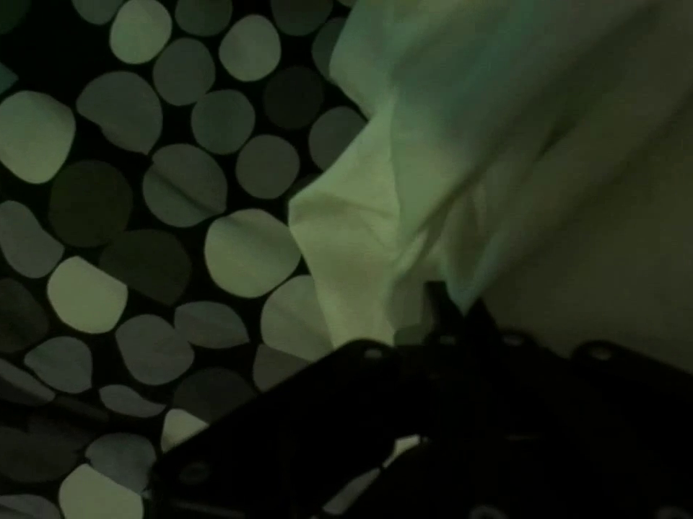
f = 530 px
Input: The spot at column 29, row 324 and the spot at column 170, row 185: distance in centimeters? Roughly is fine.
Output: 12 cm
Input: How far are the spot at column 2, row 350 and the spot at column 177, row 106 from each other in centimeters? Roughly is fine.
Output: 18 cm
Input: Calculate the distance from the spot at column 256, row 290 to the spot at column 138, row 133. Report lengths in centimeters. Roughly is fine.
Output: 9 cm
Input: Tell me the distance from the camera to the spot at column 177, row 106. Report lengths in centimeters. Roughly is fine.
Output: 25 cm
